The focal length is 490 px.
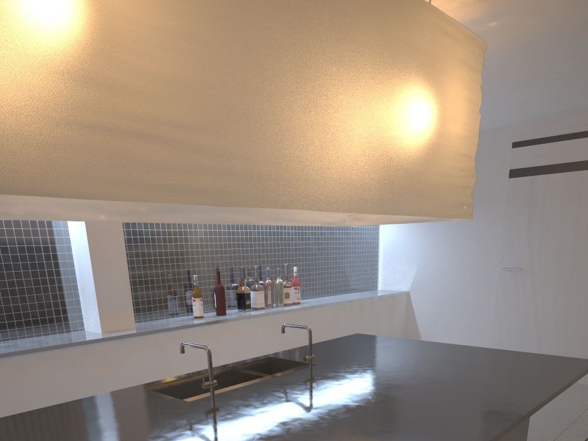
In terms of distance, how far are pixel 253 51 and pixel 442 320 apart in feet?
7.71

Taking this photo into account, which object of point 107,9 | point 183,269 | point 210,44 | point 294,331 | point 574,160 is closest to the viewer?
point 107,9

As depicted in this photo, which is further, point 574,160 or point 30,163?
point 574,160

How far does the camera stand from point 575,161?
2.53m

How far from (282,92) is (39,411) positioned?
2.54 feet

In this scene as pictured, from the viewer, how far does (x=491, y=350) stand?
4.88ft

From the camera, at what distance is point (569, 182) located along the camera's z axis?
254 cm

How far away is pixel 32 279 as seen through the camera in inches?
66.2

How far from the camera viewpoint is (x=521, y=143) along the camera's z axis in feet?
8.87

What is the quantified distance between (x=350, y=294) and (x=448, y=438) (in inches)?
84.5

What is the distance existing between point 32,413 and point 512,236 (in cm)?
241

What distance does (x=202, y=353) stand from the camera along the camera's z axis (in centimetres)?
190

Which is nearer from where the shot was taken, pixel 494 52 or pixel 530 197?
pixel 494 52

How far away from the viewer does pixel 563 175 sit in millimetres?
2558

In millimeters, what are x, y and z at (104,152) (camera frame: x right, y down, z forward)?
(-233, -76, 684)

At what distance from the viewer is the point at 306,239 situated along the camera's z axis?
2.71m

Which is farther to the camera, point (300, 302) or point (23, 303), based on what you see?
point (300, 302)

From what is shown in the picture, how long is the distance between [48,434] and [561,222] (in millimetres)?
2457

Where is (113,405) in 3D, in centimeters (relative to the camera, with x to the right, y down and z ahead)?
(-39, 38, 101)

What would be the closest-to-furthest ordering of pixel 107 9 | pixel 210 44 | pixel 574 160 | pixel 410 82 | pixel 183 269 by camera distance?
pixel 107 9
pixel 210 44
pixel 410 82
pixel 183 269
pixel 574 160

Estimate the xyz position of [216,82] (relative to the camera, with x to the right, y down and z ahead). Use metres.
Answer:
(-0.11, -0.18, 0.83)

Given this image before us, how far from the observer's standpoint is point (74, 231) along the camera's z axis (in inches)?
69.7

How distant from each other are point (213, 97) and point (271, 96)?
0.12 m
